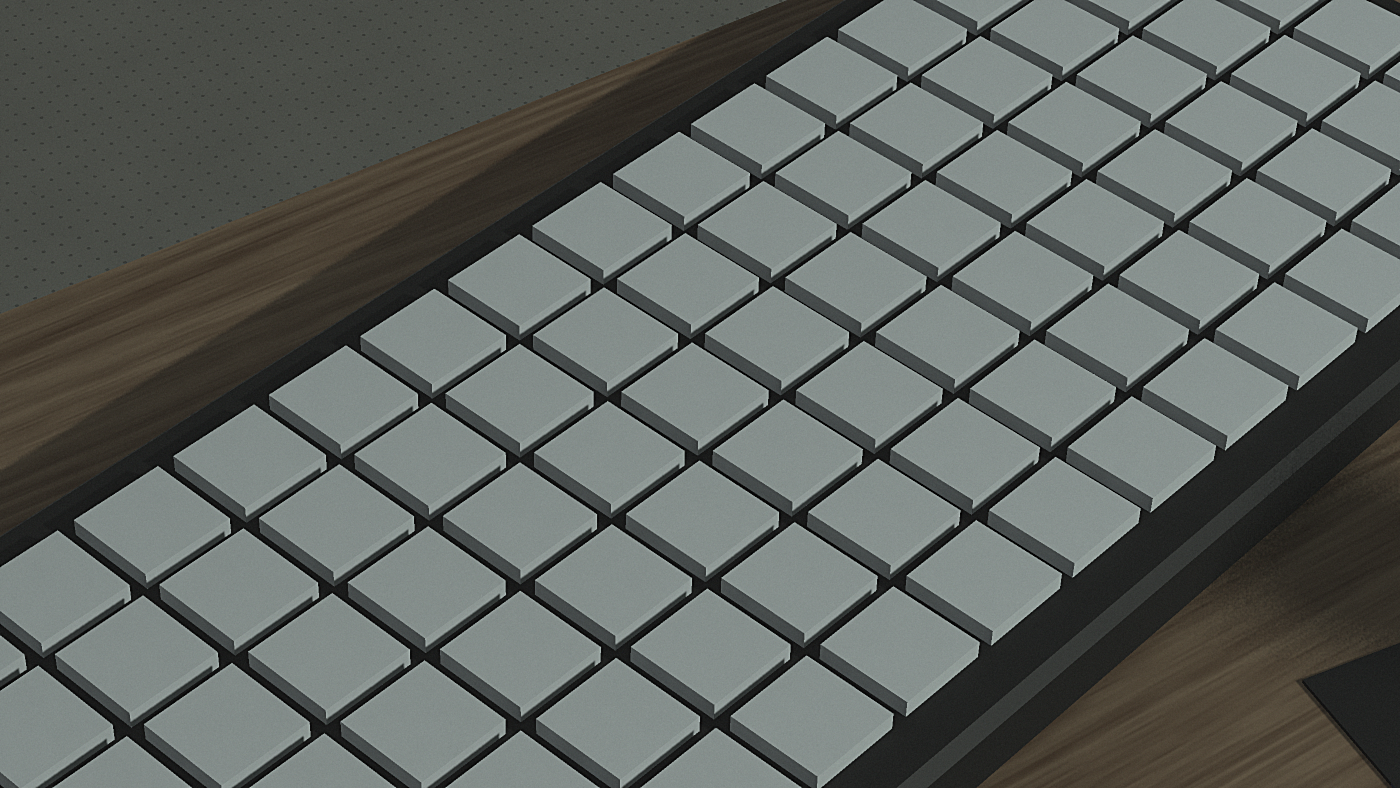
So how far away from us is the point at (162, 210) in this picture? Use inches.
65.6

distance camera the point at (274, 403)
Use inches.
19.8

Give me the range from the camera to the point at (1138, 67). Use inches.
22.5

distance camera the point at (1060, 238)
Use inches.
21.1

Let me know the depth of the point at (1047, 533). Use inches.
19.1

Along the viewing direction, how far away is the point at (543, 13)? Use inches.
70.9

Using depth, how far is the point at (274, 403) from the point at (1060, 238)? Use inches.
5.1

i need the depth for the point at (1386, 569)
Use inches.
19.9

